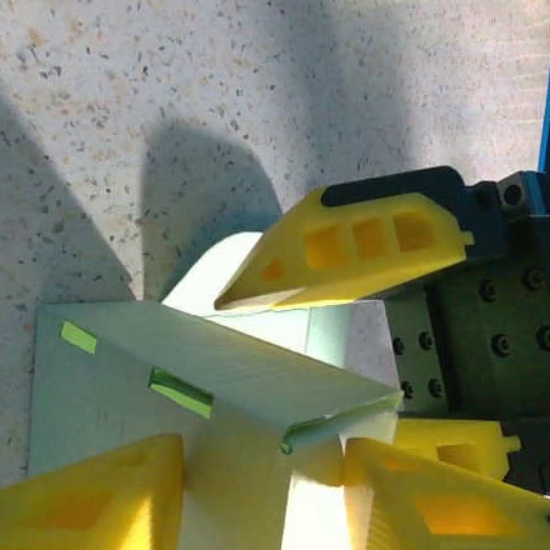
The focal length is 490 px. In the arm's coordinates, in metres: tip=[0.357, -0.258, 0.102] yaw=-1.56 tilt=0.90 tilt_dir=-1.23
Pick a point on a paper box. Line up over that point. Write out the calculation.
Paper box: at (124, 369)
Where the gripper would land: (262, 463)
Gap right in the picture: about -0.005 m
Gap up in the picture: about 0.011 m
Picture right, in the arm's axes = (cos(yaw), sin(yaw)) = (cos(-1.56), sin(-1.56)) = (0.011, -1.000)
Picture up, in the arm's axes = (-sin(yaw), cos(yaw)) = (1.000, 0.011)
Move = gap right * picture right + gap up * picture up = -0.005 * (0.011, -1.000) + 0.011 * (1.000, 0.011) = (0.011, 0.005) m
Goal = tip + move = (0.357, -0.258) + (0.011, 0.005) = (0.368, -0.253) m
Length of the move = sqrt(0.011^2 + 0.005^2) = 0.012 m
Lined up to begin with (within 0.02 m)? 0.012 < 0.02, so yes
